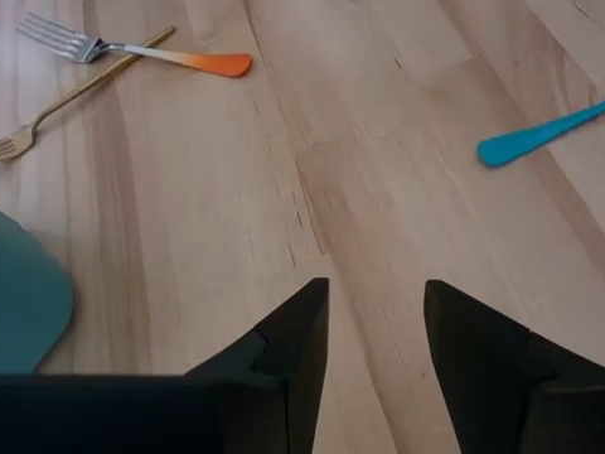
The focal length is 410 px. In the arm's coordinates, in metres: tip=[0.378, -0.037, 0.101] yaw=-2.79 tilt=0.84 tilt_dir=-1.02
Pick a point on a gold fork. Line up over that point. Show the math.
Gold fork: pixel (0, 150)
Going straight down, the gripper lands at: (413, 365)
Error right in the image ≈ -0.299 m
Error up in the image ≈ 0.162 m
Image right, in the arm's axes = (cos(yaw), sin(yaw)) = (cos(-2.79), sin(-2.79)) = (-0.939, -0.344)
Image up, in the arm's axes = (-sin(yaw), cos(yaw)) = (0.344, -0.939)
Move = error right × image right + error up × image up = -0.299 × (-0.939, -0.344) + 0.162 × (0.344, -0.939) = (0.336, -0.049) m
New position = tip + move = (0.378, -0.037) + (0.336, -0.049) = (0.714, -0.086) m
Distance to move = √(0.336² + (-0.049)²) = 0.340 m
Lined up to begin with (within 0.02 m)? 0.340 ≥ 0.02, so no
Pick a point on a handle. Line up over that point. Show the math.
Handle: pixel (502, 149)
Going straight down, the gripper lands at: (413, 365)
Error right in the image ≈ 0.060 m
Error up in the image ≈ 0.117 m
Image right, in the arm's axes = (cos(yaw), sin(yaw)) = (cos(-2.79), sin(-2.79)) = (-0.939, -0.344)
Image up, in the arm's axes = (-sin(yaw), cos(yaw)) = (0.344, -0.939)
Move = error right × image right + error up × image up = 0.060 × (-0.939, -0.344) + 0.117 × (0.344, -0.939) = (-0.016, -0.131) m
New position = tip + move = (0.378, -0.037) + (-0.016, -0.131) = (0.362, -0.168) m
Distance to move = √((-0.016)² + (-0.131)²) = 0.132 m
Lined up to begin with (within 0.02 m)? 0.132 ≥ 0.02, so no
